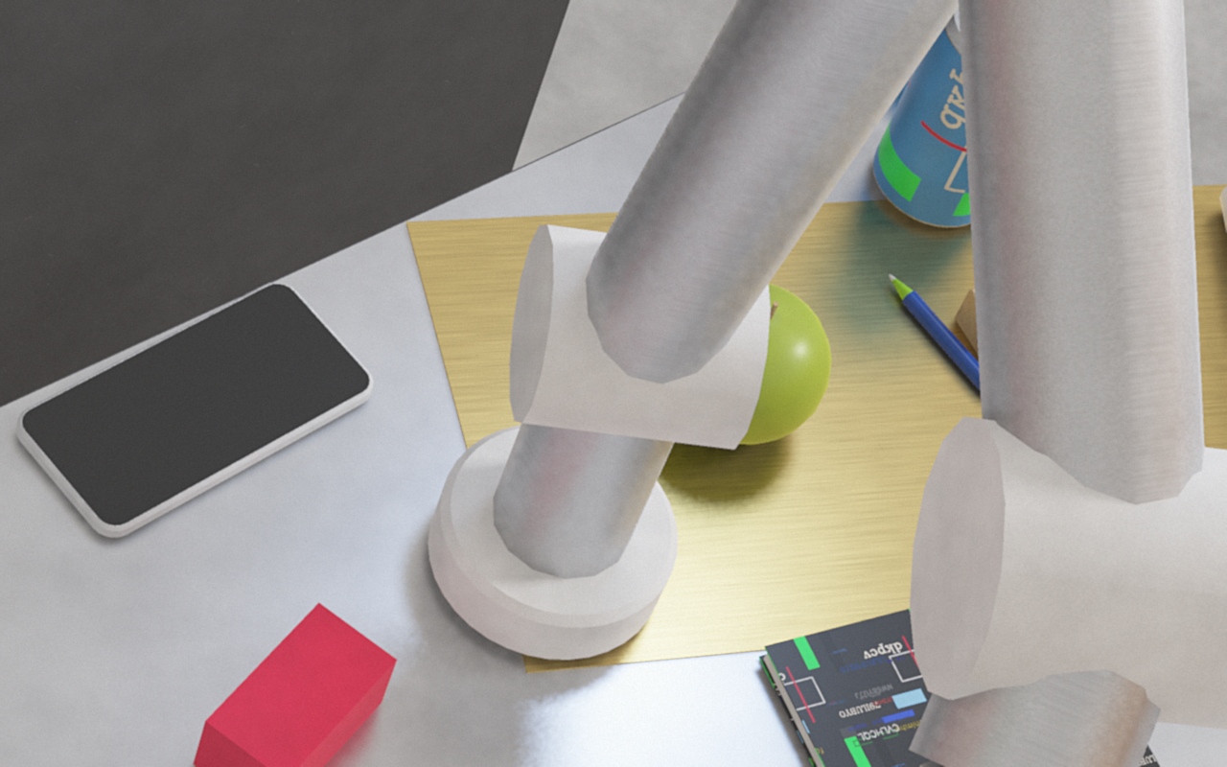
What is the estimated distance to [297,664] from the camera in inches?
54.24

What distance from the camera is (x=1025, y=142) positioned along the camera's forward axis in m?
0.92

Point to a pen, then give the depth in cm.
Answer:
[938,332], 161.5 cm

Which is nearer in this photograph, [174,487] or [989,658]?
[989,658]

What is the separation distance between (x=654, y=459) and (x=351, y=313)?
0.23 m

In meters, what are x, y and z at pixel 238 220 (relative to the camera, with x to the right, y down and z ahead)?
(-0.238, -0.104, 2.059)

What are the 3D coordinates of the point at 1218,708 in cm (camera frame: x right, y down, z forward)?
(17.6, 9.4, 94.4)

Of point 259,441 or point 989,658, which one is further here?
point 259,441

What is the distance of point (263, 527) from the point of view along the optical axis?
1.46 meters

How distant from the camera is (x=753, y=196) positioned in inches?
45.74

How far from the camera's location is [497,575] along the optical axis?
1430 mm

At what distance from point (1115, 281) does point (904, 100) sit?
726mm

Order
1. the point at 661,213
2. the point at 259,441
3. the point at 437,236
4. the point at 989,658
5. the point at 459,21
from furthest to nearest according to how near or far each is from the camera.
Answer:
the point at 459,21, the point at 437,236, the point at 259,441, the point at 661,213, the point at 989,658

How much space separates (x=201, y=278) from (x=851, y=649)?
0.73 m

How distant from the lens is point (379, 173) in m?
2.13

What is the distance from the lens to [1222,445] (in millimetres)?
1626

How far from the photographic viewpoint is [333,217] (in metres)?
2.14

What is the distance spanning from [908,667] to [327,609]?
0.28 metres
